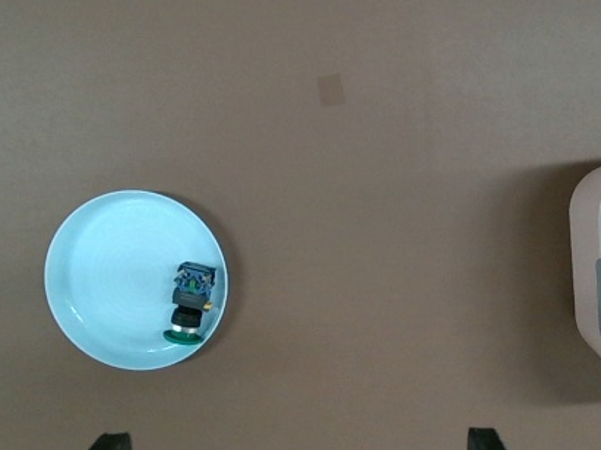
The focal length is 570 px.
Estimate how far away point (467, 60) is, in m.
0.560
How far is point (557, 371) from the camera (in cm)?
59.7
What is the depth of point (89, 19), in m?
0.556
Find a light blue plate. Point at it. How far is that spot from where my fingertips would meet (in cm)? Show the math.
Where the fingertips would meet: at (303, 440), depth ≈ 16.4 cm
Light blue plate: at (119, 250), depth ≈ 58.1 cm
Forward = object depth − fingertip depth = 58.1 − 16.4 = 41.7 cm
Right of the fingertips ≈ -21.6 cm
Down from the fingertips ≈ -3.8 cm
Distance = √(forward² + right² + down²) = √(41.7² + (-21.6)² + (-3.8)²) = 47.1 cm
